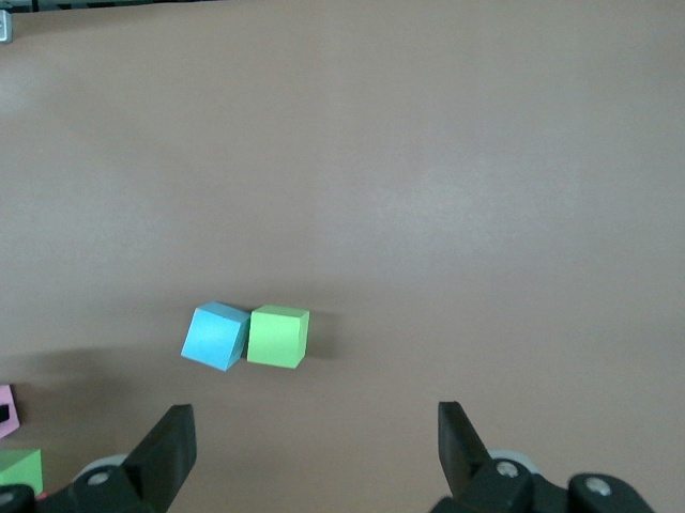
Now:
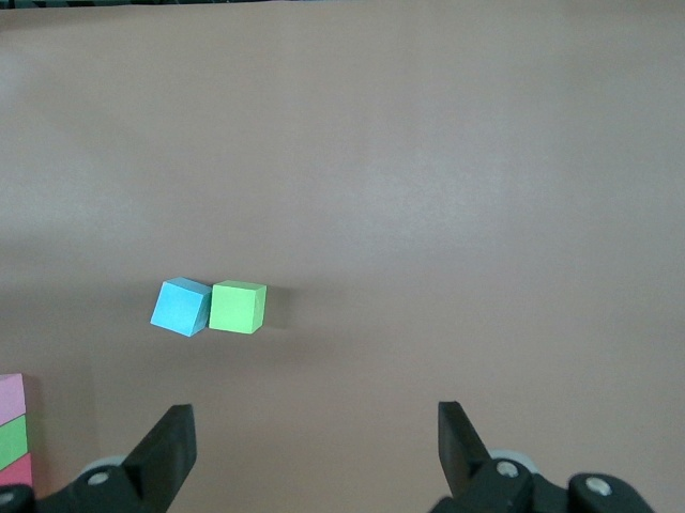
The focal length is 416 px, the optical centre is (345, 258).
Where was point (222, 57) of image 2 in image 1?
[259, 56]
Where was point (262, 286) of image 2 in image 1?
[305, 312]
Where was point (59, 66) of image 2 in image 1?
[83, 71]
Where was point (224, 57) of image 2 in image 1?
[261, 56]
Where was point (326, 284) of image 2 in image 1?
[377, 309]
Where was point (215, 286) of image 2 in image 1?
[254, 314]
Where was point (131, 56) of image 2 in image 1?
[159, 57]
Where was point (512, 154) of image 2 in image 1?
[591, 159]
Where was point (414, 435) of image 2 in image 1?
hidden
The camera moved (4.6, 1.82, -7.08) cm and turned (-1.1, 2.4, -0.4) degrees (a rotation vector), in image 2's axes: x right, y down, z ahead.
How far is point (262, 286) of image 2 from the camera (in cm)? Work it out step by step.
Match in image 1: (305, 312)
Lens distortion: small
With the camera's turn undone = (305, 312) rotated by (1.1, -2.4, 0.4) degrees = (287, 304)
Parallax in x = 287 - 262 = 25 px
Pixels from centre = 287 - 345 = -58 px
Depth = (focal length * move right - pixels from centre * move ahead) / parallax = (416 * 4.6 - (-58) * (-7.08)) / 25 = (1913.6 - 410.64) / 25 = 1502.96 / 25 = 60.1 cm
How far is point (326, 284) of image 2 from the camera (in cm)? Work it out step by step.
Match in image 1: (377, 309)
Lens distortion: small
With the camera's turn undone = (377, 309) rotated by (1.1, -2.4, 0.4) degrees = (359, 301)
Parallax in x = 359 - 326 = 33 px
Pixels from centre = 359 - 345 = 14 px
Depth = (focal length * move right - pixels from centre * move ahead) / parallax = (416 * 4.6 - 14 * (-7.08)) / 33 = (1913.6 - (-99.12)) / 33 = 2012.72 / 33 = 61.0 cm
